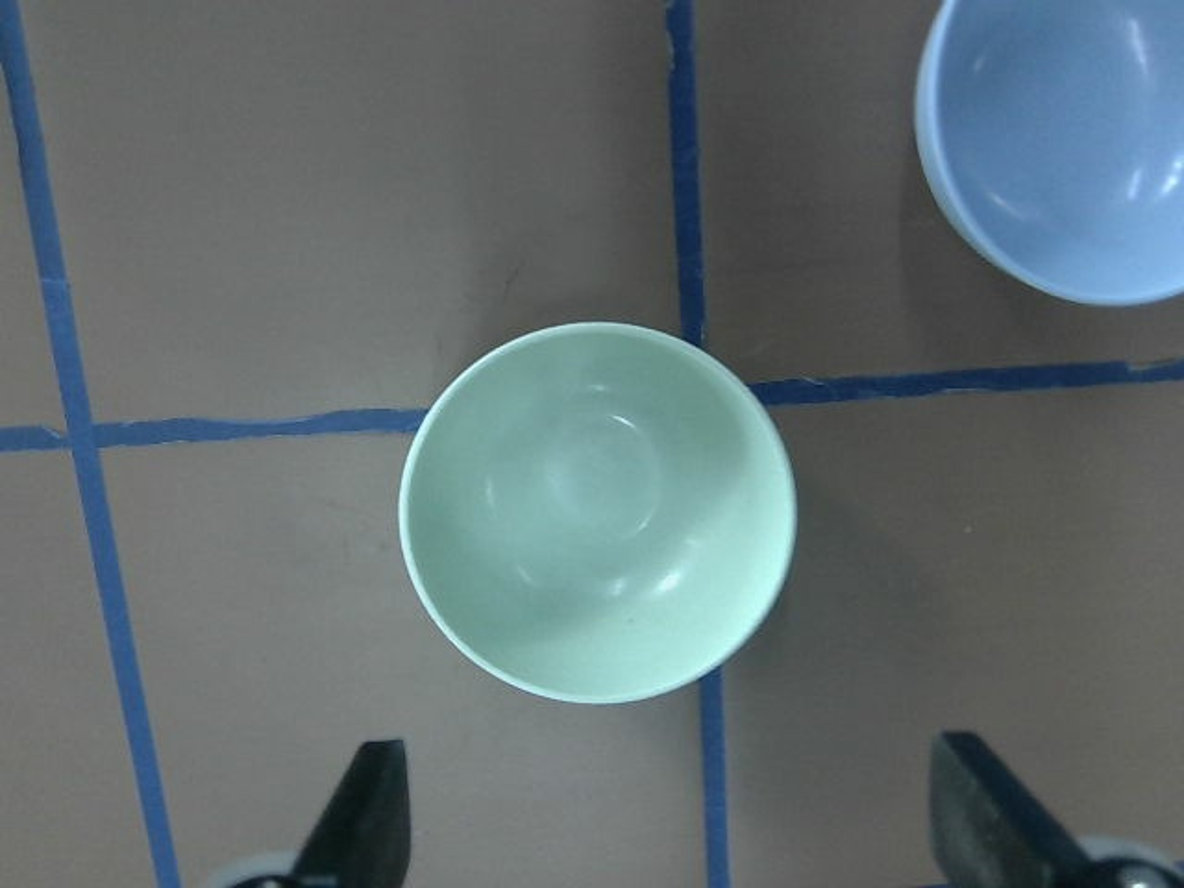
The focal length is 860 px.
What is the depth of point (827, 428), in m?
0.349
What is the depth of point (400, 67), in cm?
31.2
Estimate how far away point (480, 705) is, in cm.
36.6
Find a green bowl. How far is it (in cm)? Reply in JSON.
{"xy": [598, 507], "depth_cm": 34.4}
